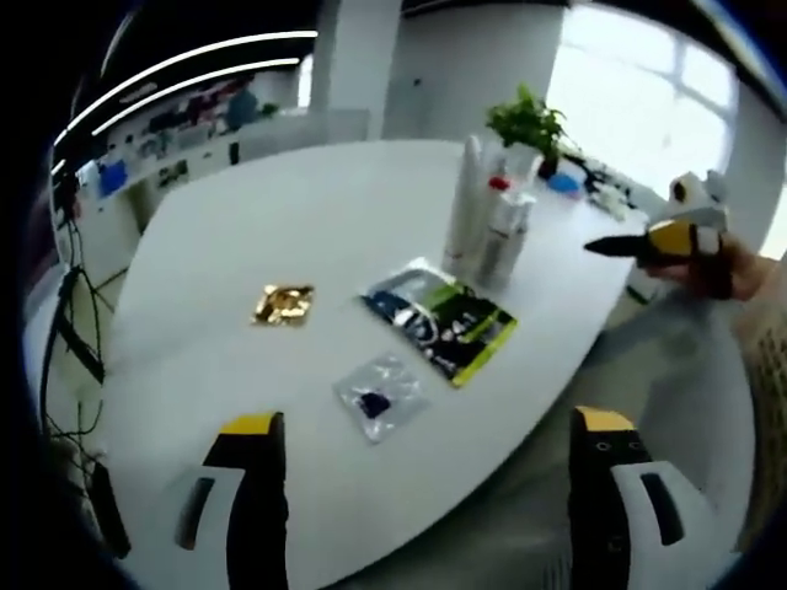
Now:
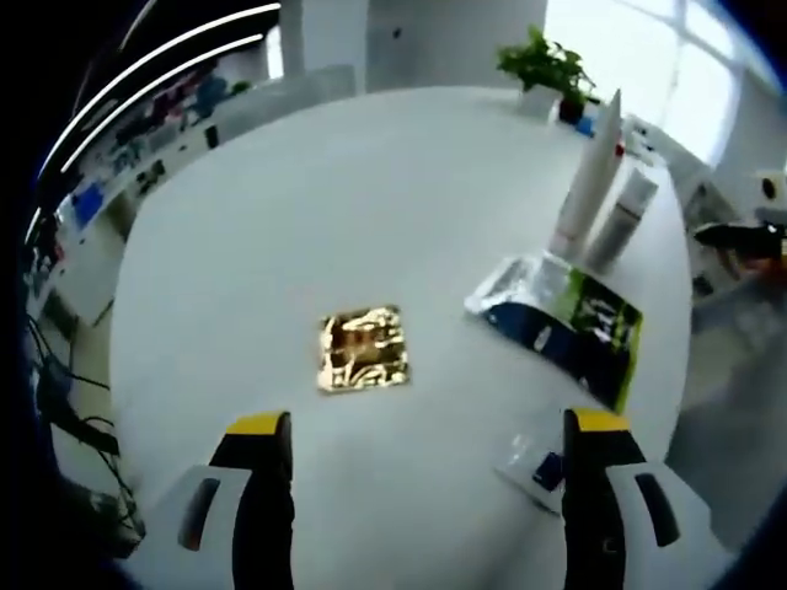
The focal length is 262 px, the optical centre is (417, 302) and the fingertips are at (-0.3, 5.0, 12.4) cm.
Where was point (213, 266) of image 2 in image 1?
[211, 250]
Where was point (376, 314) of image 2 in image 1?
[300, 288]
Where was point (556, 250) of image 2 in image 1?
[445, 266]
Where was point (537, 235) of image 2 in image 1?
[436, 254]
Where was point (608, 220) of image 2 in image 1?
[484, 241]
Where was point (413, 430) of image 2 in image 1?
[292, 353]
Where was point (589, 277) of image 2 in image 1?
[469, 288]
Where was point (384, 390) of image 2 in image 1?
[285, 328]
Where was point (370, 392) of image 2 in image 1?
[276, 328]
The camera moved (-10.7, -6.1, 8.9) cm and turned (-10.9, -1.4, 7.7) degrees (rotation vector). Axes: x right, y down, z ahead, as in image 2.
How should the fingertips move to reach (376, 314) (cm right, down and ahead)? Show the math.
Match in image 1: (300, 288)
Lens distortion: too large to triangulate
Estimated depth ≈ 19.7 cm
Right of the camera = (x - centre x) · depth / focal length = (376 - 417) · 19.7 / 262 = -3.1 cm
Down from the camera = (y - centre y) · depth / focal length = (314 - 302) · 19.7 / 262 = 0.9 cm
From the fingertips = (right, down, depth) - fingertips = (-3.1, 0.9, 19.7) - (-0.3, 5.0, 12.4) = (-2.8, -4.1, 7.3) cm
Between the fingers? no
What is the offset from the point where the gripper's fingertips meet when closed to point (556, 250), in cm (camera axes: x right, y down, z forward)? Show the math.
Match in image 1: (445, 266)
Lens distortion: too large to triangulate
Estimated depth ≈ 23.2 cm
Right of the camera ≈ 13.9 cm
Down from the camera ≈ -5.2 cm
From the fingertips = (right, down, depth) - fingertips = (13.9, -5.2, 23.2) - (-0.3, 5.0, 12.4) = (14.2, -10.2, 10.8) cm
Between the fingers? no
